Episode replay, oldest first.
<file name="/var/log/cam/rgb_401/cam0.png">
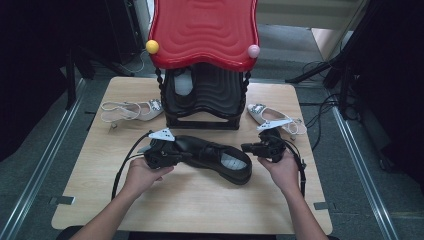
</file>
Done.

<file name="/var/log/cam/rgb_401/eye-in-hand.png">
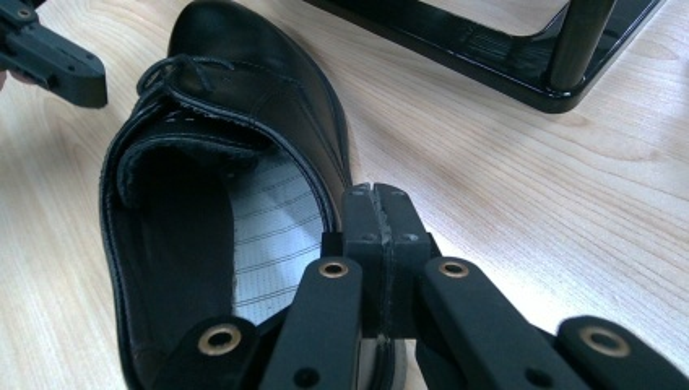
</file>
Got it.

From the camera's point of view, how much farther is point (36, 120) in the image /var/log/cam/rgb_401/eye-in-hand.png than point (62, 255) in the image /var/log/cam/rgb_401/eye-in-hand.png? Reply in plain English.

By about 3.1in.

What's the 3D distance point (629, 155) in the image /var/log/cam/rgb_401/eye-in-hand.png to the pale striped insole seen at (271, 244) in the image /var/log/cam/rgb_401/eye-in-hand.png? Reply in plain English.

Approximately 7.4in.

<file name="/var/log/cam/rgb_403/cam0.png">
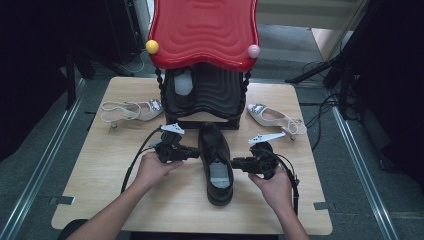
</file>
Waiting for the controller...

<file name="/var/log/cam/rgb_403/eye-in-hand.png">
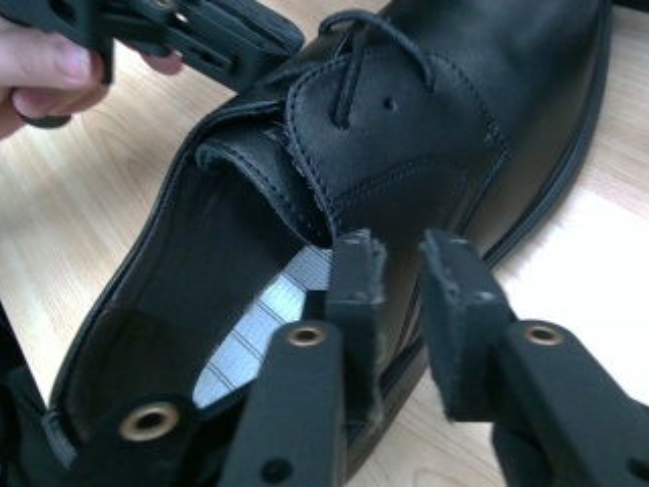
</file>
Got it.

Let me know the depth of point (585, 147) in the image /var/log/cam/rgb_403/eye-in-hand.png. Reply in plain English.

Around 6.8in.

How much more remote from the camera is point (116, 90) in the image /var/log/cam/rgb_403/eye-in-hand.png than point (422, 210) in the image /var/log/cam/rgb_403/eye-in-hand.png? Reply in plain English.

About 8.9in further away.

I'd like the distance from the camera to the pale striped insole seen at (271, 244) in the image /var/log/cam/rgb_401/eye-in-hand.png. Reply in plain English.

It's about 8.0in away.

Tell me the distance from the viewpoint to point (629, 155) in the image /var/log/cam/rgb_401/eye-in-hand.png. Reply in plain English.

I'd estimate 6.7in.

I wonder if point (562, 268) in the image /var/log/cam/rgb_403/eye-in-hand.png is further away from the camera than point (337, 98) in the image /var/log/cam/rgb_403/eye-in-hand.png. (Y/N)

Y.

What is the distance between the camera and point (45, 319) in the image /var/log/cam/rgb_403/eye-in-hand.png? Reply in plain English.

I'd say 11.3in.

